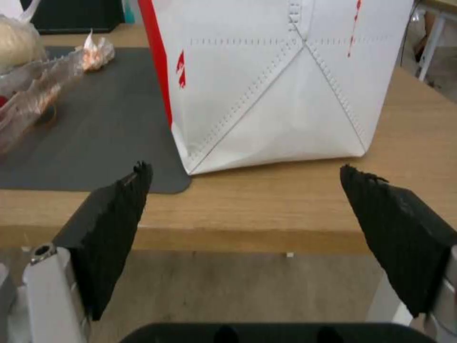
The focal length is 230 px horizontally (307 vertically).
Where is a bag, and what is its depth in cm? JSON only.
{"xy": [276, 86], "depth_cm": 20.4}
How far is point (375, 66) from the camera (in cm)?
21.4
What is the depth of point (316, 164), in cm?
26.1
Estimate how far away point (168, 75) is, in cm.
21.7
